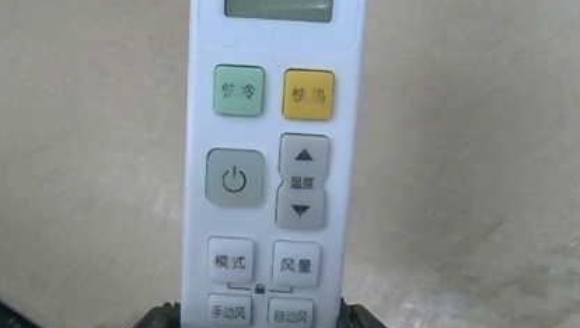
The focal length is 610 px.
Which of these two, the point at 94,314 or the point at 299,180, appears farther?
the point at 94,314

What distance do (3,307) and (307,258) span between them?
211 millimetres

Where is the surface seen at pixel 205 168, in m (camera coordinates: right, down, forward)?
(-0.018, 0.001, 0.126)

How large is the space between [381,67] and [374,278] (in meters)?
0.077

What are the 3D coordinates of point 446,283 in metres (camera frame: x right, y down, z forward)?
(0.056, 0.044, 0.221)

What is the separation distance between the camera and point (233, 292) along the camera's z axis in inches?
5.12

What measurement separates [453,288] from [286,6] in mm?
138

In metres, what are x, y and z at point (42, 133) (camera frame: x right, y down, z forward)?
(-0.109, -0.013, 0.265)

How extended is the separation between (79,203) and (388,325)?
0.463ft

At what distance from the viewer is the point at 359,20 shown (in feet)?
0.399

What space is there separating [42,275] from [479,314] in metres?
0.189

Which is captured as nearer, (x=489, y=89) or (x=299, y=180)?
(x=299, y=180)

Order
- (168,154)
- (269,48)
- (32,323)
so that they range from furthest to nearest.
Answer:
(32,323) → (168,154) → (269,48)

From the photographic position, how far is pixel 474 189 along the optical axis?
216 millimetres

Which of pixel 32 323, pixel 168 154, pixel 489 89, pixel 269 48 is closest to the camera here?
pixel 269 48

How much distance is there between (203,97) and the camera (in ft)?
0.405

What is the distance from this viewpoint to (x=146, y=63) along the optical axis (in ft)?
0.813

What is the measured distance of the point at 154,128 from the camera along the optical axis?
0.249m

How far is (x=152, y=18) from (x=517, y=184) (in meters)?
0.153

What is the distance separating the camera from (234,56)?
122 mm

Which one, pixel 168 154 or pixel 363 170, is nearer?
pixel 363 170

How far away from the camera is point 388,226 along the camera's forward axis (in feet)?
0.738

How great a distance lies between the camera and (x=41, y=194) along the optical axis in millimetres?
268
